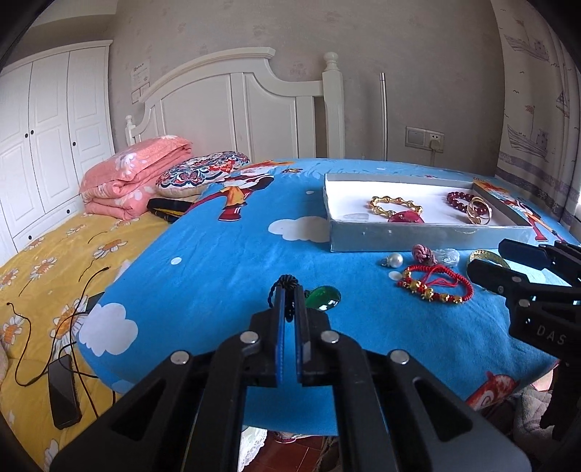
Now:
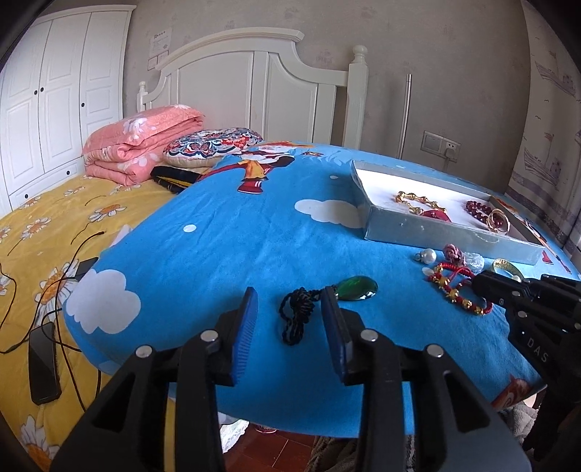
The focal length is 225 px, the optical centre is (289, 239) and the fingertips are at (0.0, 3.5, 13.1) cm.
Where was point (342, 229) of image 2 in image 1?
[310, 245]
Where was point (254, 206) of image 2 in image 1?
[232, 233]
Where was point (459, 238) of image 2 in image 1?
[431, 235]
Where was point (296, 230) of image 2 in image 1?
[267, 252]
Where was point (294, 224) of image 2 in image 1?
[265, 246]
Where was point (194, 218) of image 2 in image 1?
[179, 251]
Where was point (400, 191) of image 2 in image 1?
[374, 196]
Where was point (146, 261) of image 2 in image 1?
[139, 294]
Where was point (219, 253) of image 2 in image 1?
[199, 282]
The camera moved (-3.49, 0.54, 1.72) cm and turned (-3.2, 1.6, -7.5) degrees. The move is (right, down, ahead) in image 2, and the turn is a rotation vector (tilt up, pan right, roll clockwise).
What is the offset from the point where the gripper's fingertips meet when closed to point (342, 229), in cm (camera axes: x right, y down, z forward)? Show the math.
Match in image 1: (310, 245)
Lens distortion: small
Without the rotation = (310, 245) rotated by (3.2, -1.6, 7.5) degrees = (304, 235)
Shift in x = 304 − 342 = -38 px
Pixels from centre = 304 − 289 = 15 px
Depth = (focal length × move right − pixels from centre × move ahead) / shift = (225 × (-3.49) − 15 × 1.72) / (-38) = (-785.25 − 25.8) / (-38) = -811.05 / (-38) = 21.3 cm
Right of the camera = (x − centre x) × depth / focal length = (342 − 289) × 21.3 / 225 = 5.0 cm
Down from the camera = (y − centre y) × depth / focal length = (229 − 239) × 21.3 / 225 = -0.9 cm
Offset = (right, down, depth) − fingertips = (5.0, -0.9, 21.3) − (0.0, 3.5, 13.1) = (5.0, -4.4, 8.2) cm
Between the fingers? no
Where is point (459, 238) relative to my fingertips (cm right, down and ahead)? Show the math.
Match in image 1: (431, 235)
Lens distortion: too large to triangulate
Depth by eye ≈ 17.2 cm
Right of the camera ≈ 16.5 cm
Down from the camera ≈ -0.1 cm
Offset = (right, down, depth) − fingertips = (16.5, -0.1, 17.2) − (0.0, 3.5, 13.1) = (16.5, -3.6, 4.1) cm
Between the fingers? no
